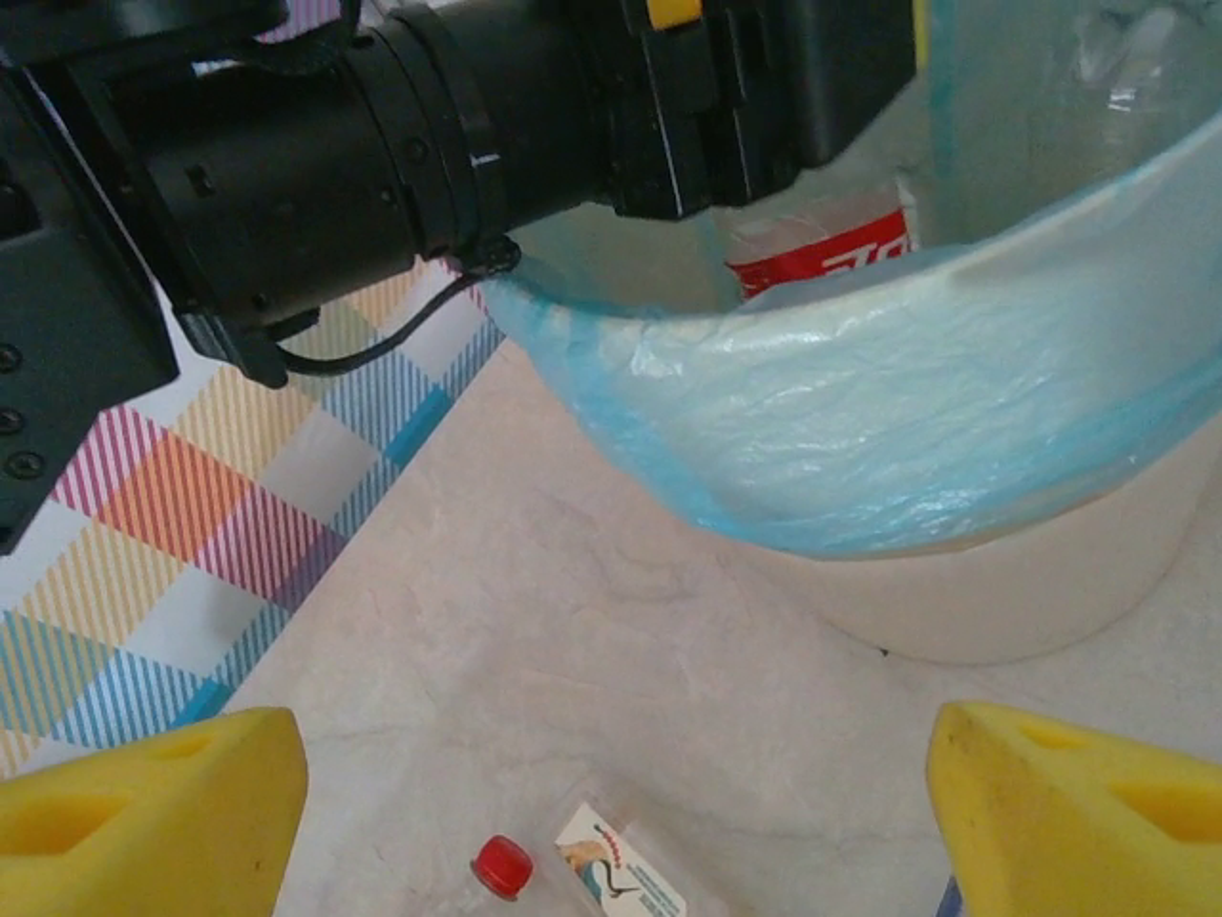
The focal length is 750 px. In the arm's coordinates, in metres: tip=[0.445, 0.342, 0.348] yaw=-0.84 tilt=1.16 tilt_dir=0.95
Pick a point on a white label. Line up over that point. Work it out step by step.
White label: pixel (621, 870)
Spot straight below the gripper: below the image
Error right in the image ≈ -0.128 m
Error up in the image ≈ 0.031 m
Image right, in the arm's axes = (cos(yaw), sin(yaw)) = (cos(-0.84), sin(-0.84)) = (0.667, -0.745)
Image up, in the arm's axes = (-sin(yaw), cos(yaw)) = (0.745, 0.667)
Move = error right × image right + error up × image up = -0.128 × (0.667, -0.745) + 0.031 × (0.745, 0.667) = (-0.062, 0.116) m
Target = tip + move = (0.445, 0.342) + (-0.062, 0.116) = (0.383, 0.458) m
Length of the move = √((-0.062)² + 0.116²) = 0.132 m
Already lined up (within 0.02 m)? 0.132 ≥ 0.02, so no
